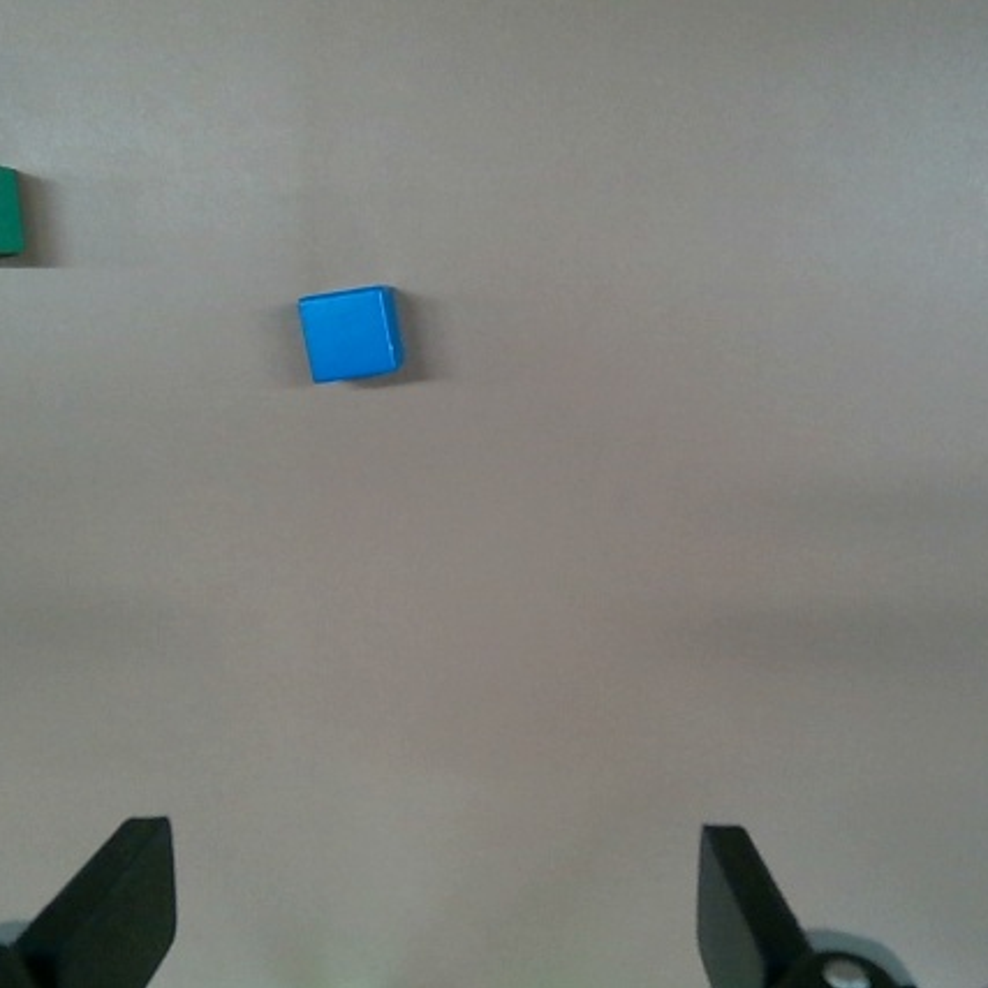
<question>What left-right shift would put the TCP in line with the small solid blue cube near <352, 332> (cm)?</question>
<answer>7.5 cm to the left.</answer>
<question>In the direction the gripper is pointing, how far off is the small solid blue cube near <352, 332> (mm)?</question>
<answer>375 mm.</answer>
